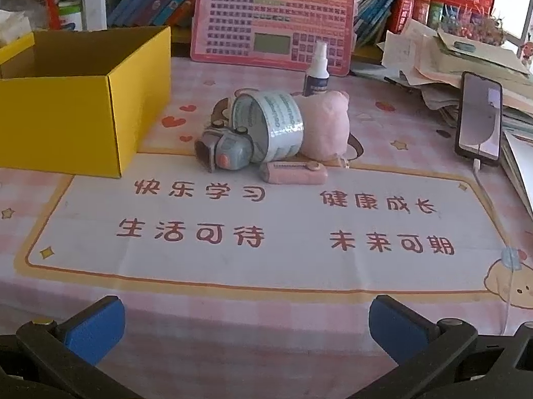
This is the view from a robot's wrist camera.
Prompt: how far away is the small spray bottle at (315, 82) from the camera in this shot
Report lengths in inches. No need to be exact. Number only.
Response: 19

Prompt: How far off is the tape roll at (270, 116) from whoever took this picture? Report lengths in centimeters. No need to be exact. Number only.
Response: 38

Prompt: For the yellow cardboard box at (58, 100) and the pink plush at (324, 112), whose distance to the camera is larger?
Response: pink plush

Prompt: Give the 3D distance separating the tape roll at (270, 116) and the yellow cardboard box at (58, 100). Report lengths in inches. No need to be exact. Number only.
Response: 9

